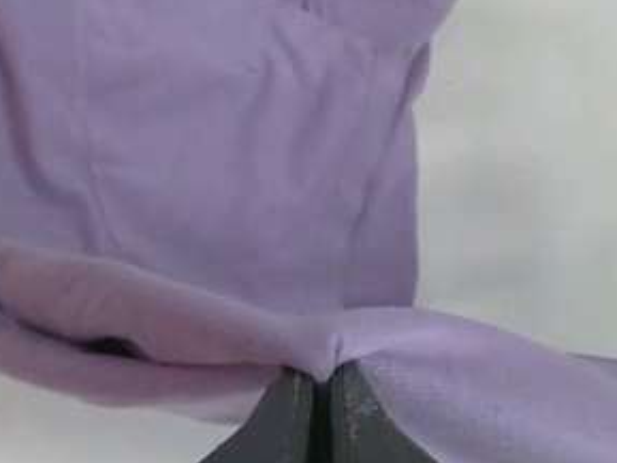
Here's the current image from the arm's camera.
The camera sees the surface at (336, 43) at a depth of 415 millimetres.
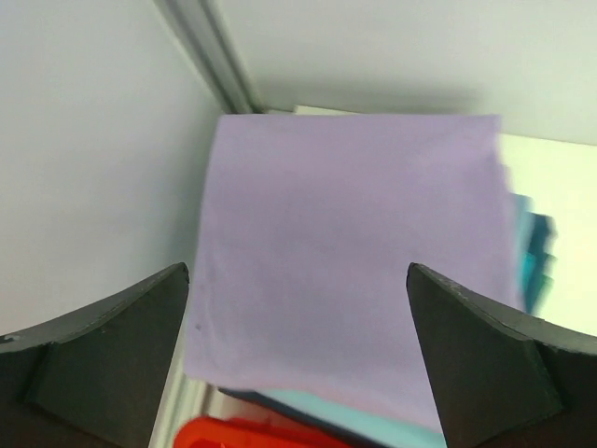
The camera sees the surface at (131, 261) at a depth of 298 millimetres.
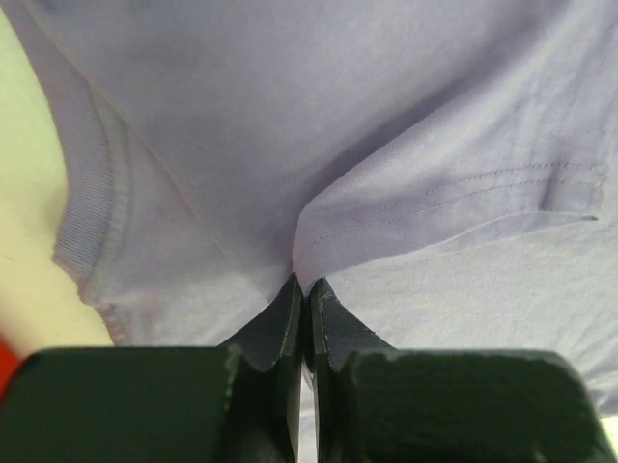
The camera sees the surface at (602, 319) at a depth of 199 millimetres.
